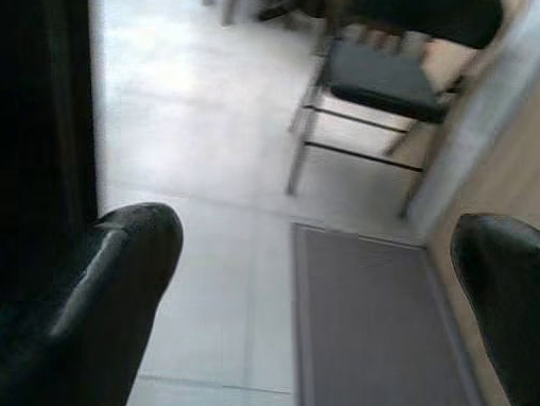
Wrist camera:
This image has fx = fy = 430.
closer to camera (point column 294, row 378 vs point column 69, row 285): point column 69, row 285
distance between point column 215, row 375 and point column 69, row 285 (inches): 35.6
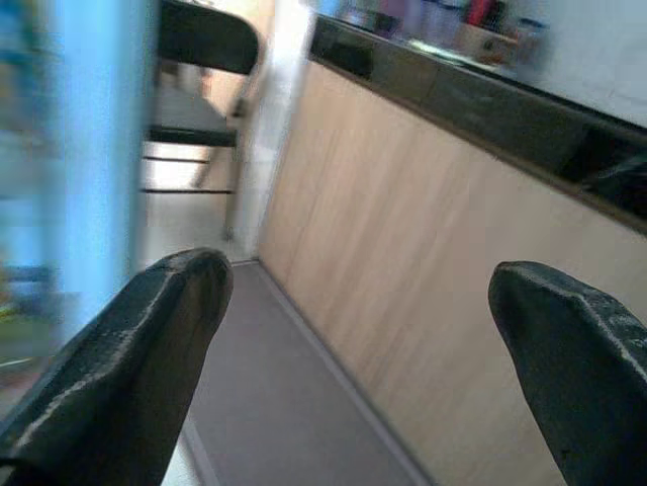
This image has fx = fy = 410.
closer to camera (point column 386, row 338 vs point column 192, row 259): point column 192, row 259
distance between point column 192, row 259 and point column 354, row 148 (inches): 39.9
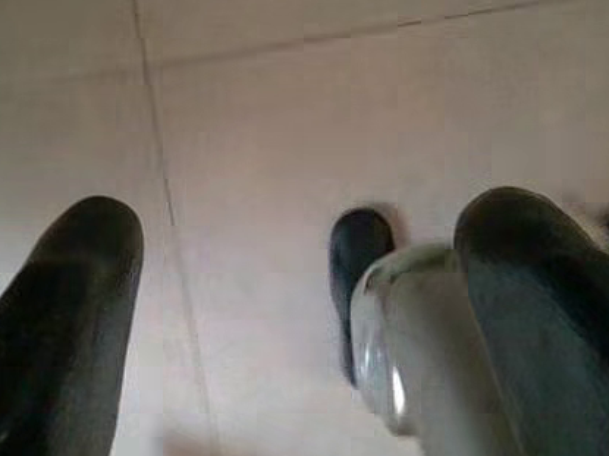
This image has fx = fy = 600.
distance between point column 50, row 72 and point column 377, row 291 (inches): 15.6
